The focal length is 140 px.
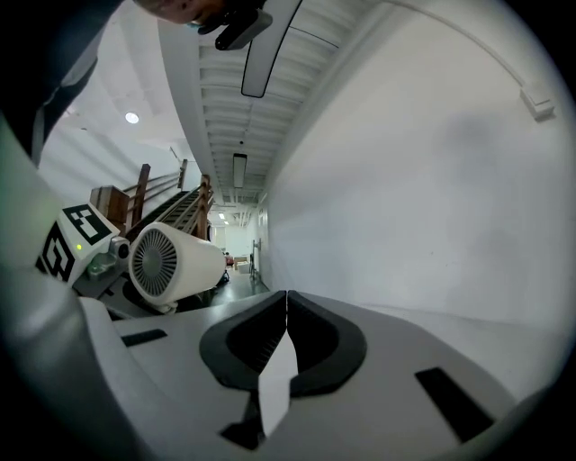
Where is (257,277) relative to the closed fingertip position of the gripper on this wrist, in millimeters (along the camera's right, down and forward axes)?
(-840, 1269, 3364)

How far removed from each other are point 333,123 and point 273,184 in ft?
4.744

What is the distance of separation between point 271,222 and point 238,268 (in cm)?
245.2

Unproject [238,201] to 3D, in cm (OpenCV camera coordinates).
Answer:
(-145.0, -75.9, 366.6)

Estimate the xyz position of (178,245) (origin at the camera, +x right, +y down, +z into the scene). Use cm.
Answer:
(-10.8, 1.7, 11.2)

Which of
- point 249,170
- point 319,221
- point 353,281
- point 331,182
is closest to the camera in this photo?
point 353,281

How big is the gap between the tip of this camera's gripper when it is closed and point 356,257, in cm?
57.1

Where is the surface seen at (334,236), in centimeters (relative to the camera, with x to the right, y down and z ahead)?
(24.7, 4.5, 73.2)

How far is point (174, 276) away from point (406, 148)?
0.632m

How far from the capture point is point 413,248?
1.121 ft

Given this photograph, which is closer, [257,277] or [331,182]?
[331,182]

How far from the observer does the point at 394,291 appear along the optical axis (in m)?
0.392

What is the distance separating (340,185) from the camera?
26.30 inches

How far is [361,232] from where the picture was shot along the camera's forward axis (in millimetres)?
554

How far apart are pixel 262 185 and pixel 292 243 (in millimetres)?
1921

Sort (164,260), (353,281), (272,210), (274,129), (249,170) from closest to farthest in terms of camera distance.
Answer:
(164,260), (353,281), (274,129), (272,210), (249,170)

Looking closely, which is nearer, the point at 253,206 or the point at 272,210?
the point at 272,210

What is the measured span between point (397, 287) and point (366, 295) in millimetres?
159

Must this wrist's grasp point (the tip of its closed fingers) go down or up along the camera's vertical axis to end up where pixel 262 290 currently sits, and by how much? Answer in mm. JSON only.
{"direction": "down", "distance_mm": 1185}

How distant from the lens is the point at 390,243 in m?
0.424

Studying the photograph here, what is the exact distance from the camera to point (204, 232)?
204.0 cm

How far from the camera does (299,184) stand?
1.144 metres

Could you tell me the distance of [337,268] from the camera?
2.334 ft

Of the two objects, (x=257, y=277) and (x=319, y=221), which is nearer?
(x=319, y=221)

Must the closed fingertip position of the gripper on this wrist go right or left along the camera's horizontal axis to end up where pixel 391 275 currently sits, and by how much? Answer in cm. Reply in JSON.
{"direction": "right", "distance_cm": 37.3}

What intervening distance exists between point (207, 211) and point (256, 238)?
152.3cm

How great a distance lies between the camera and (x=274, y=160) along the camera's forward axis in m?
1.970
